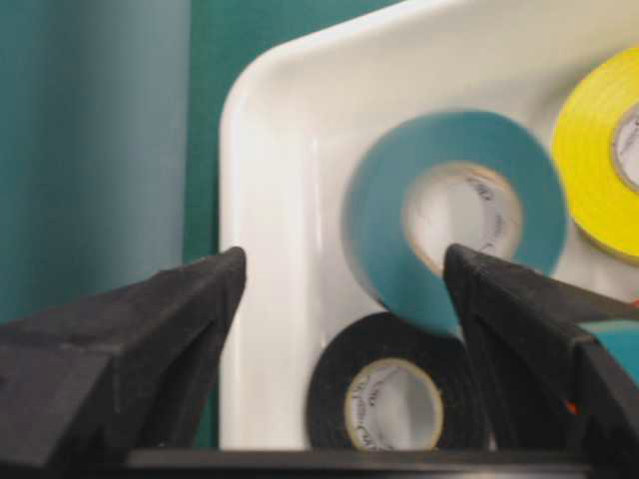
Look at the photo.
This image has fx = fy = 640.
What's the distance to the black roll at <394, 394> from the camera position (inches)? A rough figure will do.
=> 9 inches, roughly.
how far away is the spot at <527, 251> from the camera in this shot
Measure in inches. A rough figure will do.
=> It's 7 inches away.
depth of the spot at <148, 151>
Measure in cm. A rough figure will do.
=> It's about 28 centimetres away.
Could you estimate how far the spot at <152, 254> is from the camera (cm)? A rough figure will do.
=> Approximately 28 centimetres.
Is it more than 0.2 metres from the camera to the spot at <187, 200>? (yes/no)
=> yes
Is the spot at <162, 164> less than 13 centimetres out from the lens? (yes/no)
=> no
